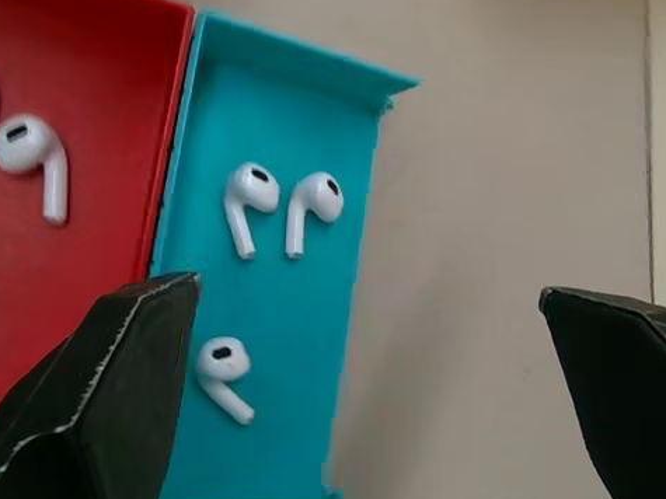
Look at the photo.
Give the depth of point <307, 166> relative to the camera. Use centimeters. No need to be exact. 19 cm
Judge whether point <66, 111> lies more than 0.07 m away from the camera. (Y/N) Y
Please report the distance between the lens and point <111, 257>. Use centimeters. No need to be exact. 17 cm
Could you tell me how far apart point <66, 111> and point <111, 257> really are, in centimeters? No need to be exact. 4 cm
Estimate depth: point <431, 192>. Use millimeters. 210 mm
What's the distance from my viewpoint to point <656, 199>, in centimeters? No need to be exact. 25 cm
